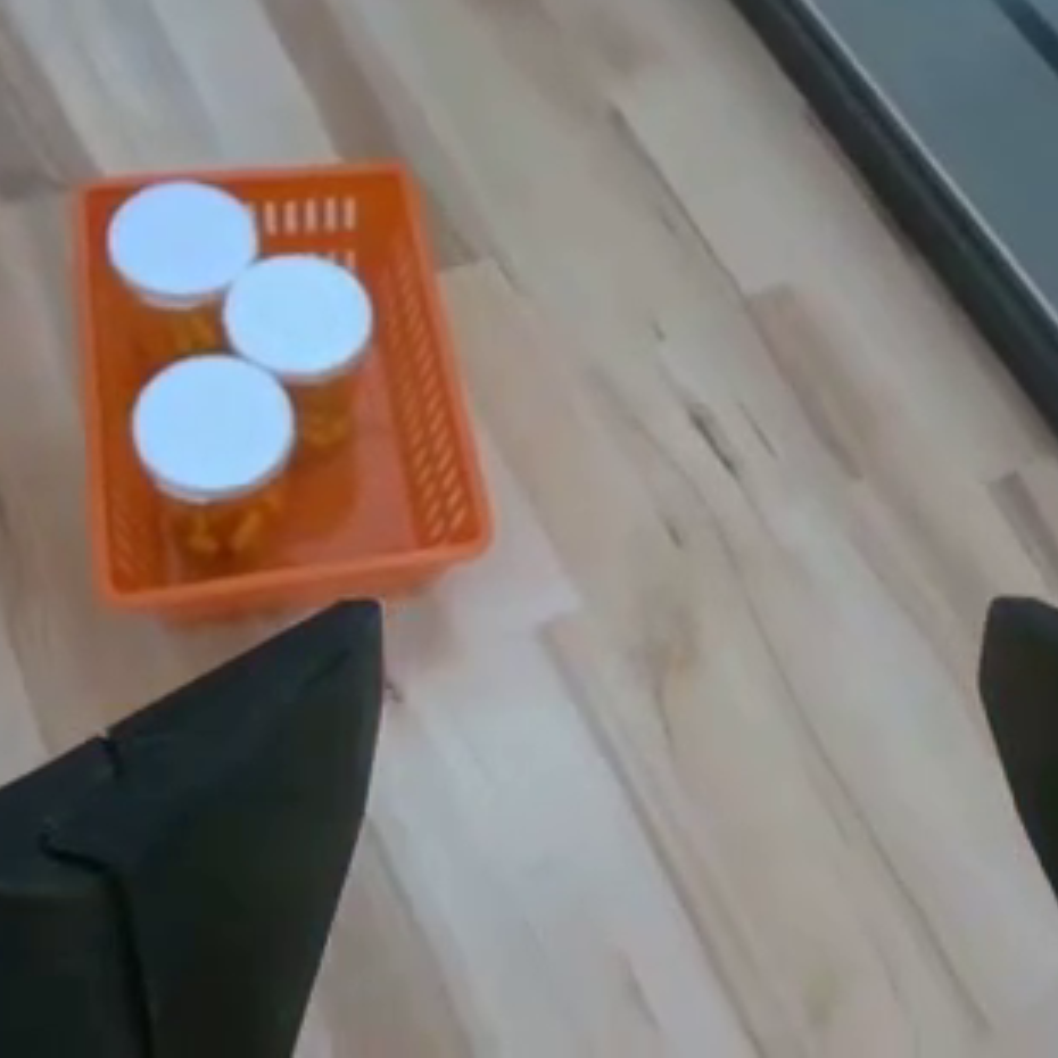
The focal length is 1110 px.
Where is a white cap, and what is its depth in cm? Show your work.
Pixel: (186, 226)
Endpoints: (132, 289), (226, 195)
Size in pixels = sqrt((226 - 132)^2 + (289 - 195)^2) = 133 px
Real size ≈ 4.4 cm
Distance = focal length * real size / size in pixels = 1110 * 4.4 / 133 = 36.7 cm
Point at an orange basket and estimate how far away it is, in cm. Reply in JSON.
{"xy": [383, 513], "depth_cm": 39.0}
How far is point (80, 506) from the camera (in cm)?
37.0
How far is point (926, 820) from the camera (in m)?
0.380
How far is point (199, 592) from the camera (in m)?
0.309
